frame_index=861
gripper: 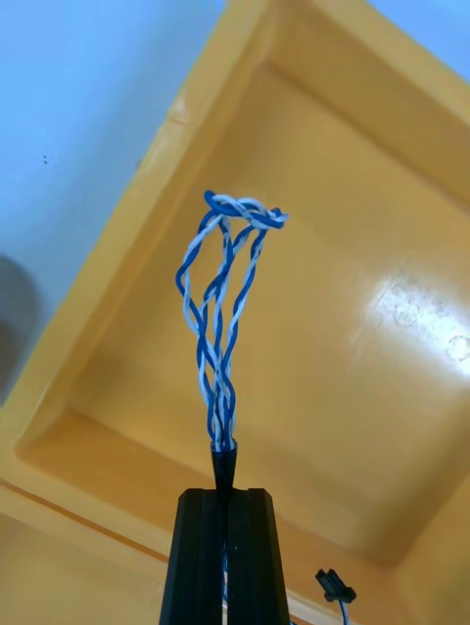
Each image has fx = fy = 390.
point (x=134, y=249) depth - 8.1 inches
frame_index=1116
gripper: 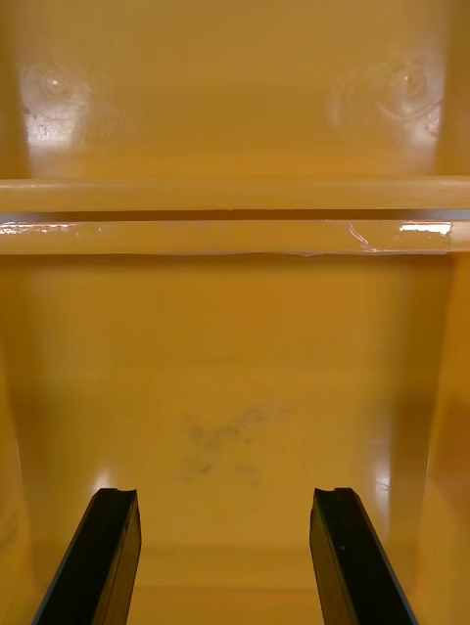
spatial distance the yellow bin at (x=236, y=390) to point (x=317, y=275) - 3.8 inches
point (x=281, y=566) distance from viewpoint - 11.9 inches
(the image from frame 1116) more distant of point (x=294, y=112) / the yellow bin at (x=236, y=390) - the yellow bin at (x=236, y=390)
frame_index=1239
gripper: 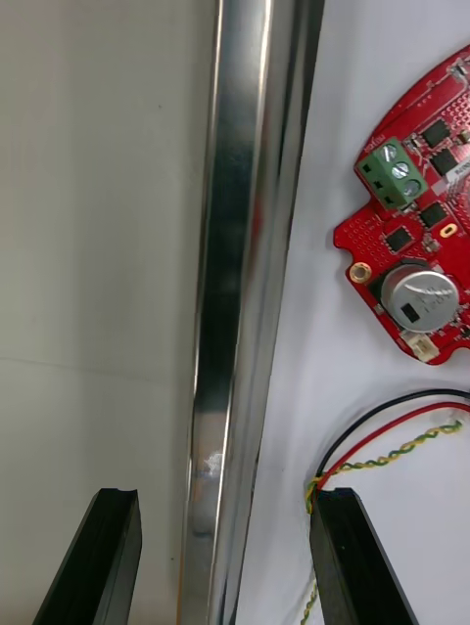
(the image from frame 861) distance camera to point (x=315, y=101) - 9.8 inches
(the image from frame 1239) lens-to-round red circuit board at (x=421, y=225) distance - 4.2 inches
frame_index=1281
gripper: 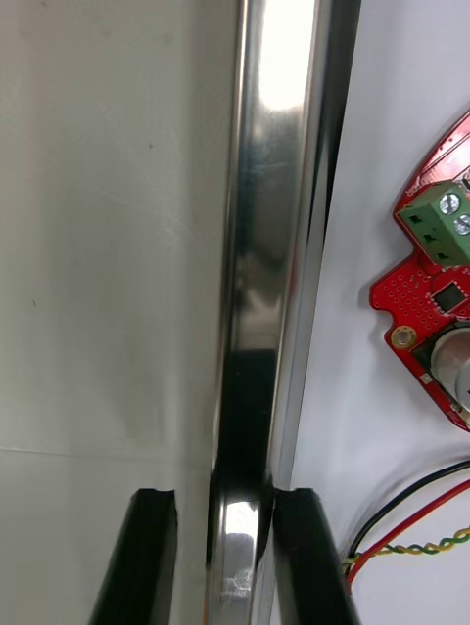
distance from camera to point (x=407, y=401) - 4.2 inches
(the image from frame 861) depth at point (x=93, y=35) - 9.1 inches
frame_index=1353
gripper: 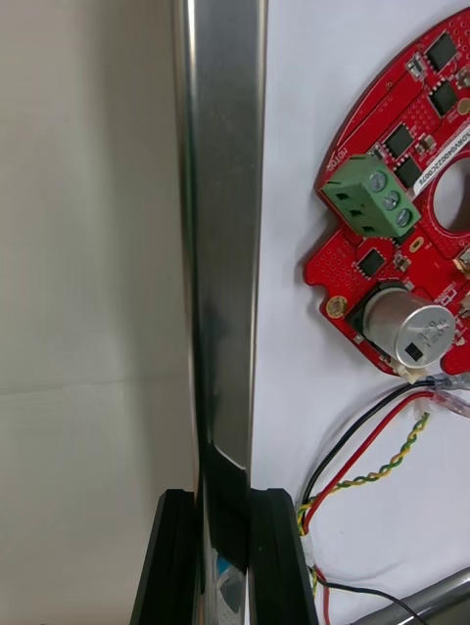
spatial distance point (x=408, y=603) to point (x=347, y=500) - 5.5 inches
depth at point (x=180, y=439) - 5.9 inches
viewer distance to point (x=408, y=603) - 10.5 inches
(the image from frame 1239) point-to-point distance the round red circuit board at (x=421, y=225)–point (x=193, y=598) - 5.7 inches
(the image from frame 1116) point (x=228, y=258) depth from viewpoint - 9.7 inches
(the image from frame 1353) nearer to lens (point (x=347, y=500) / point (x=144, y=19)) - point (x=144, y=19)
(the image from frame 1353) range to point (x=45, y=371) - 4.9 inches
